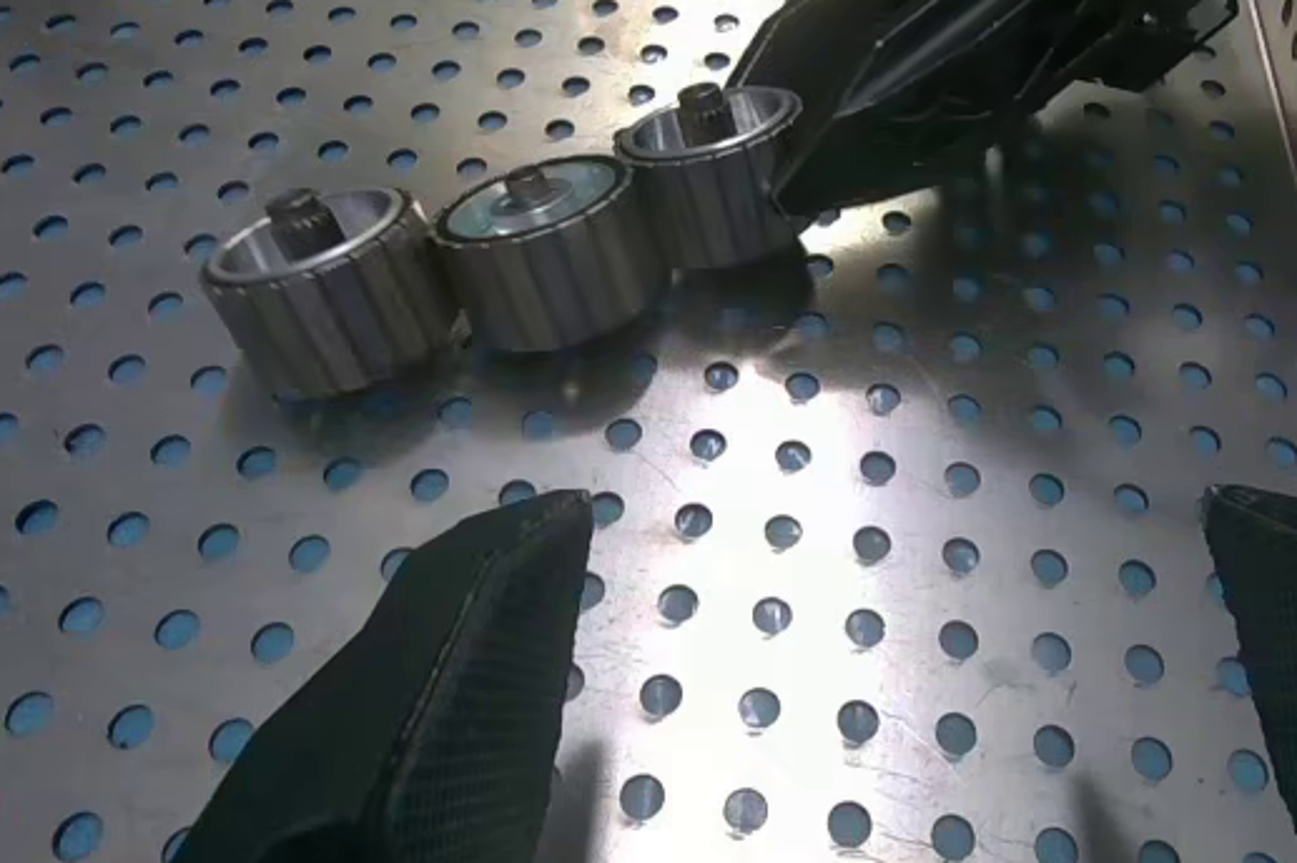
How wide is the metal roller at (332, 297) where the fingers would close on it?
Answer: 3.4 centimetres.
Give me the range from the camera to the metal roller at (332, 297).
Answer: 15.2 centimetres.
